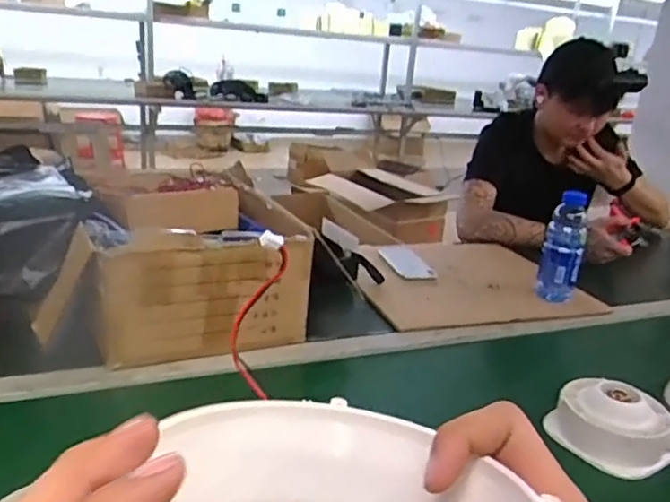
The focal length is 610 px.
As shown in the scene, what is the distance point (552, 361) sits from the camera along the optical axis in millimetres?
1534

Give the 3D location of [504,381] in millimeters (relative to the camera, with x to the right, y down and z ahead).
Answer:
(435, 335, 1570)

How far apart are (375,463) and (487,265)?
3.863 ft

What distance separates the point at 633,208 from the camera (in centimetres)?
157.6

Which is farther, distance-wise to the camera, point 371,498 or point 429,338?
point 429,338

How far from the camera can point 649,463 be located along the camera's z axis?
712 mm

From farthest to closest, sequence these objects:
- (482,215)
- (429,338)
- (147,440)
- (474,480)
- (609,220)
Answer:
(482,215), (609,220), (429,338), (474,480), (147,440)

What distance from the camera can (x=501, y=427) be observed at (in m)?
0.226

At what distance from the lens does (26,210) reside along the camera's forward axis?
787mm

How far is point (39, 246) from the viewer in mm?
789

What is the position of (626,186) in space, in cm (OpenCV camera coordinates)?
(71.7, -16.0, 150.5)

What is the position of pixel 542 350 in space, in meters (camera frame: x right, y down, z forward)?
(0.517, 0.247, 1.526)

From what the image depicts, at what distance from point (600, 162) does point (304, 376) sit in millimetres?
973

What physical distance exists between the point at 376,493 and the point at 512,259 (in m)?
1.200

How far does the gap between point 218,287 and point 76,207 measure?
0.228 metres

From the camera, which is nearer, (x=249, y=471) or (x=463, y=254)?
(x=249, y=471)

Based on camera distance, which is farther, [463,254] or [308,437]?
[463,254]

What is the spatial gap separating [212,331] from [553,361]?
101.3cm

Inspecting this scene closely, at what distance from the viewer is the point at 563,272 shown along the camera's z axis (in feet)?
3.660

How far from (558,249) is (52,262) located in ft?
2.750

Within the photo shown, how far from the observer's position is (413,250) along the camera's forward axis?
1.299 meters

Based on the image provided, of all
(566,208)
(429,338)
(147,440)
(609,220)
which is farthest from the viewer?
(609,220)

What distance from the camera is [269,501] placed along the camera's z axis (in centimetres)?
24.0
